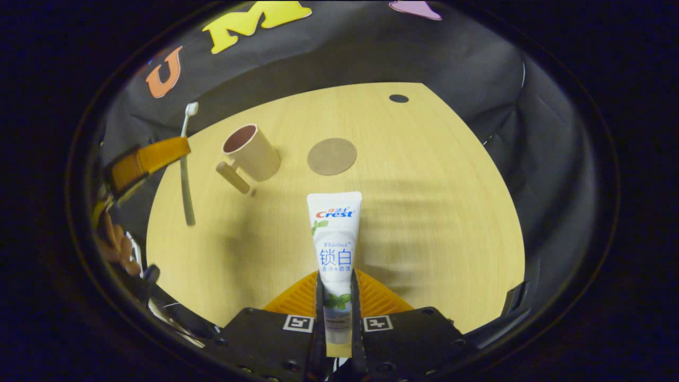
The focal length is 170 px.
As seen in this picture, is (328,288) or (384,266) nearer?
(328,288)

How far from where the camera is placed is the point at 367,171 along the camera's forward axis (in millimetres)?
282

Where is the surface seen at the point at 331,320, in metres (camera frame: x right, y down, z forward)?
(-0.007, 0.117, 0.104)

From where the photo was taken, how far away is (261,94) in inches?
17.84

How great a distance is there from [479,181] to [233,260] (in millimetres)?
474

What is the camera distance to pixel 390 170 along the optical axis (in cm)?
27.7

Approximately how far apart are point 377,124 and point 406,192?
0.636 ft

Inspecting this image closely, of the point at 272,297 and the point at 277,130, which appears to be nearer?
the point at 272,297

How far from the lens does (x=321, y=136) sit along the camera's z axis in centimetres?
34.2

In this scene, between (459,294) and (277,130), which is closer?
(459,294)

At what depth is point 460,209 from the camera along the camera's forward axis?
0.223m

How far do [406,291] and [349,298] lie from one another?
0.395 feet

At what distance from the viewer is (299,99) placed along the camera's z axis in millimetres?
456

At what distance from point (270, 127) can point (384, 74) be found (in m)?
0.422

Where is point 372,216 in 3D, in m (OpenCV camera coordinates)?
(0.046, 0.034, 0.244)

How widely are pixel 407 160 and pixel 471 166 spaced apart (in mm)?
139

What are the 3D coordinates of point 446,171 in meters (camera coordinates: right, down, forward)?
(0.188, -0.049, 0.260)

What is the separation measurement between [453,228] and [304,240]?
0.227 meters

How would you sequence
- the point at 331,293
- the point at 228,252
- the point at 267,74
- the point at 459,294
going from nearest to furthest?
the point at 331,293 < the point at 459,294 < the point at 228,252 < the point at 267,74

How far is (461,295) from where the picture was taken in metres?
0.159

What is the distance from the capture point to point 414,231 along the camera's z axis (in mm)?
223

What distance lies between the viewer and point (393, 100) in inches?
15.17

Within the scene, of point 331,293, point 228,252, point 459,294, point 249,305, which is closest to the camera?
point 331,293
